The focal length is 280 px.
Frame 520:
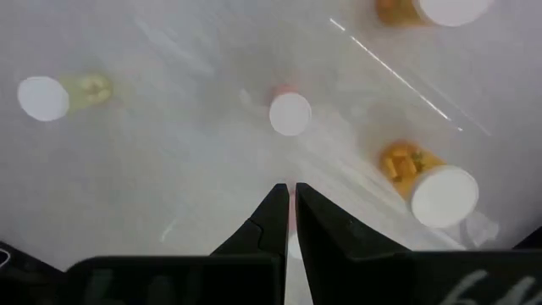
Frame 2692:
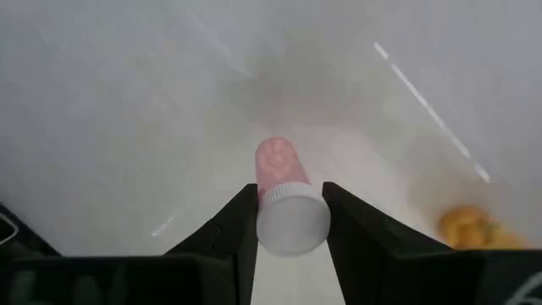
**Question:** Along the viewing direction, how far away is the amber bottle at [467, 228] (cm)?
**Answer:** 18.3 centimetres

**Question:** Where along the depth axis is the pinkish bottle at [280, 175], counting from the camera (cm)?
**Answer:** 10.9 centimetres

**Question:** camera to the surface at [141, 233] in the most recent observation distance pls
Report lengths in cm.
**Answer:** 23.5 centimetres

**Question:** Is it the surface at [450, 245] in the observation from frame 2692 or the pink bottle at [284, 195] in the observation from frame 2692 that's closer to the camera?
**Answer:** the pink bottle at [284, 195] in the observation from frame 2692

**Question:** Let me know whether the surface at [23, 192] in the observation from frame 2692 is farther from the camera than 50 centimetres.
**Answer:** nope

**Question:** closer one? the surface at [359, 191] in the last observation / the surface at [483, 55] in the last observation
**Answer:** the surface at [483, 55] in the last observation

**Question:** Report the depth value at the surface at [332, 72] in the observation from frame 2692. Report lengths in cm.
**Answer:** 17.0 centimetres

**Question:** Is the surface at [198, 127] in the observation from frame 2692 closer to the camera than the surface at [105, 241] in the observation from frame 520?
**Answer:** yep

